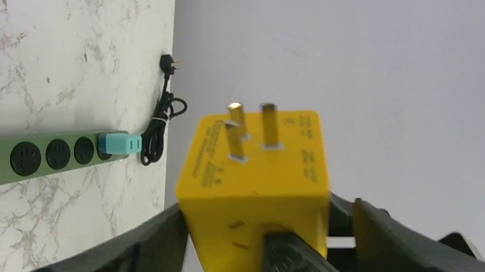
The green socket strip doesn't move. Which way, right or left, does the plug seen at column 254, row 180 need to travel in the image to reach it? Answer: Left.
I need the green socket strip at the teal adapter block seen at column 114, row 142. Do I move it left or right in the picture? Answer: Right.
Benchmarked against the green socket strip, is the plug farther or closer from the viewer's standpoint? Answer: Closer.
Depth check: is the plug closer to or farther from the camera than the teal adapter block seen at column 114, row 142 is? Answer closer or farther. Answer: Closer.
